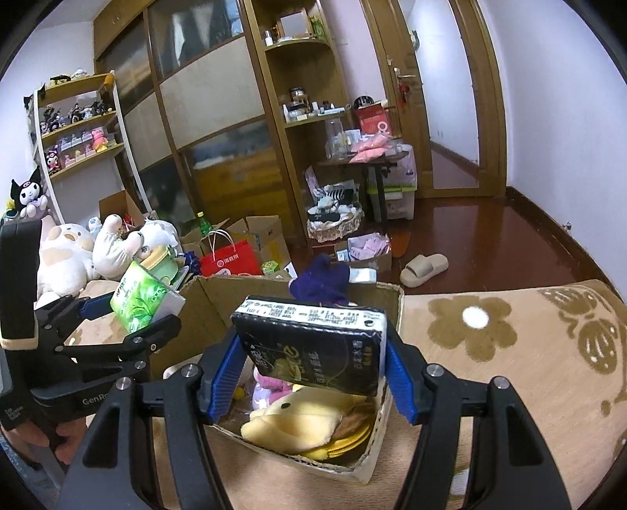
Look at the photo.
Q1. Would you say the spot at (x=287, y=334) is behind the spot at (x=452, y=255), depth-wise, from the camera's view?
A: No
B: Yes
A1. A

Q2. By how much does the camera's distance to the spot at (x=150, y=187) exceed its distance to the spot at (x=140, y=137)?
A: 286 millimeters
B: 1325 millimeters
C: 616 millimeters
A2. A

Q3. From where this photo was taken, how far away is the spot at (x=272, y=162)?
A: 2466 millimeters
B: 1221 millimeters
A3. B

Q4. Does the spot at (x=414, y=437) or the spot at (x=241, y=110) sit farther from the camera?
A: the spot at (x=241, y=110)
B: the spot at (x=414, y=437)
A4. A

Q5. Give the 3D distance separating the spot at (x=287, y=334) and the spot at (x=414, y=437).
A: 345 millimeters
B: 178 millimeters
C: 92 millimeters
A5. B

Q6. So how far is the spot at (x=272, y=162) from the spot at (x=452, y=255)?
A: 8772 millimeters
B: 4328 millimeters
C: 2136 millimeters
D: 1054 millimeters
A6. D

